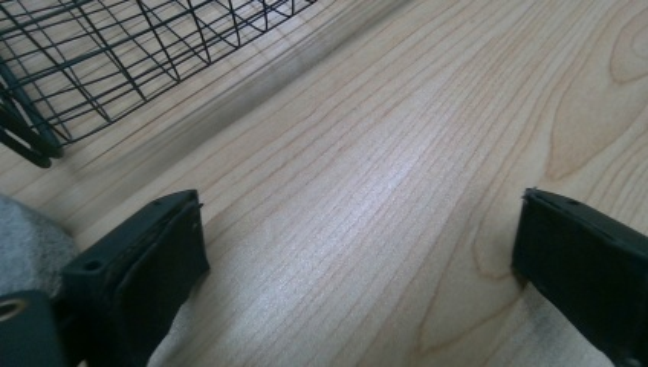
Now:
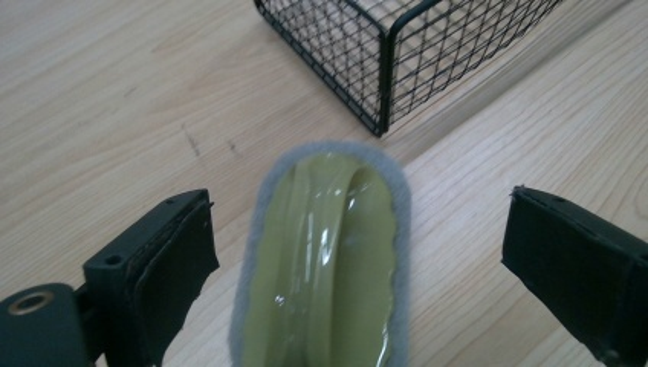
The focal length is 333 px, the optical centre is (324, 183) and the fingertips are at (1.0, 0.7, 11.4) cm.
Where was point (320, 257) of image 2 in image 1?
out of view
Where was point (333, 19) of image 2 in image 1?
out of view
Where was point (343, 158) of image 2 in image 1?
out of view
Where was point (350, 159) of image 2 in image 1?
out of view
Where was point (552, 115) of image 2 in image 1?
[359, 113]
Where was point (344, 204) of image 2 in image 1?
out of view
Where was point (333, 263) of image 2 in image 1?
out of view
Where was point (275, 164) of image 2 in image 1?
out of view
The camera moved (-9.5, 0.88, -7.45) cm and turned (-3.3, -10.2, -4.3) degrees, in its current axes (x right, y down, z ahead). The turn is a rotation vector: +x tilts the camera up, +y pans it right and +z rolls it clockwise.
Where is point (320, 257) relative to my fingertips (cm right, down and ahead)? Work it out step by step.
In image 1: out of view, so can't triangulate
Depth by eye ≈ 11.9 cm
Right of the camera = (x - centre x) × depth / focal length = (320 - 324) × 11.9 / 333 = -0.1 cm
Down from the camera = (y - centre y) × depth / focal length = (257 - 183) × 11.9 / 333 = 2.6 cm
From the fingertips = (right, down, depth) - fingertips = (-0.1, 2.6, 11.9) - (1.0, 0.7, 11.4) = (-1.1, 1.9, 0.5) cm
Would the fingertips close on that exact spot? no
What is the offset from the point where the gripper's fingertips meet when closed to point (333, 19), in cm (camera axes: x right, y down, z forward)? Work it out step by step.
In image 1: out of view, so can't triangulate
Depth by eye ≈ 23.5 cm
Right of the camera = (x - centre x) × depth / focal length = (333 - 324) × 23.5 / 333 = 0.6 cm
Down from the camera = (y - centre y) × depth / focal length = (19 - 183) × 23.5 / 333 = -11.6 cm
From the fingertips = (right, down, depth) - fingertips = (0.6, -11.6, 23.5) - (1.0, 0.7, 11.4) = (-0.4, -12.3, 12.1) cm
Would the fingertips close on that exact spot? no
